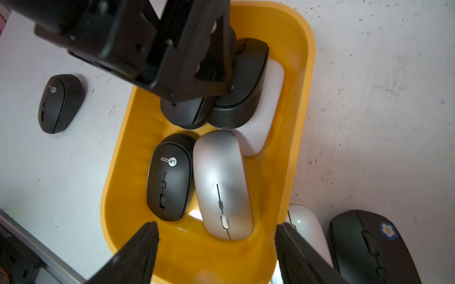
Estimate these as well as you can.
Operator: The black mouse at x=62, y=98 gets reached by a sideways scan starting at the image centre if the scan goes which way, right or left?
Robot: Left
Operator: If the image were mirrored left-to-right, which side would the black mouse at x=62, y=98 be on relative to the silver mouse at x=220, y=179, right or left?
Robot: Right
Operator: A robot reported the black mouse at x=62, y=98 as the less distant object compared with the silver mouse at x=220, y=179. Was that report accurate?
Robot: No
